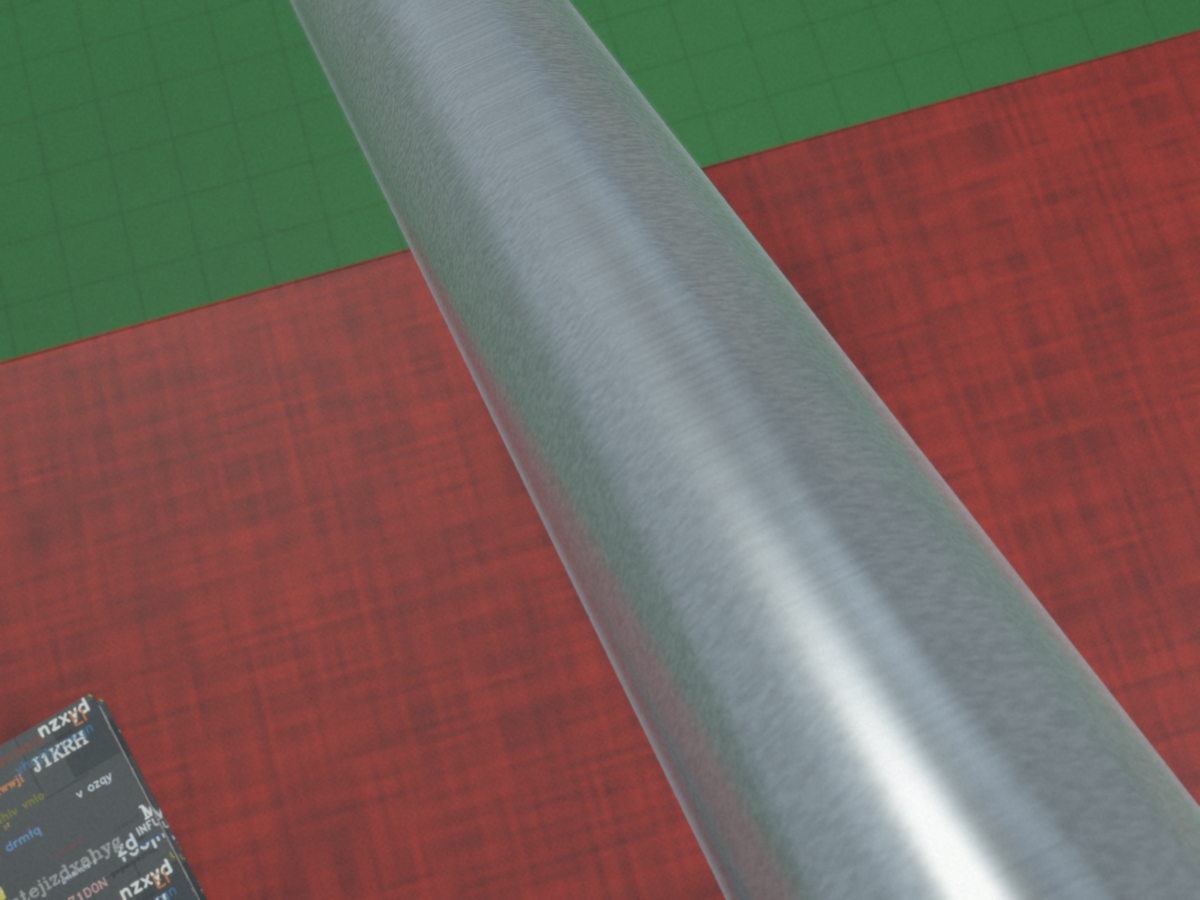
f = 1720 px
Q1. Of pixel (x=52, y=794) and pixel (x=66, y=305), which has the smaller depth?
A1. pixel (x=52, y=794)

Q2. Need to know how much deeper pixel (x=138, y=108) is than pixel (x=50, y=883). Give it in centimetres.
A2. 80.5 centimetres

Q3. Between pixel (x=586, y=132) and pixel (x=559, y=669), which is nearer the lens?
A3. pixel (x=586, y=132)

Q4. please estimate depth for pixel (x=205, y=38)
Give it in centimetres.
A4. 128.7 centimetres

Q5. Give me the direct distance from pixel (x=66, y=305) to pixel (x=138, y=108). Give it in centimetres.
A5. 16.0 centimetres

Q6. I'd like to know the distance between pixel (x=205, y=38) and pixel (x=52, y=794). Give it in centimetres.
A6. 91.7 centimetres

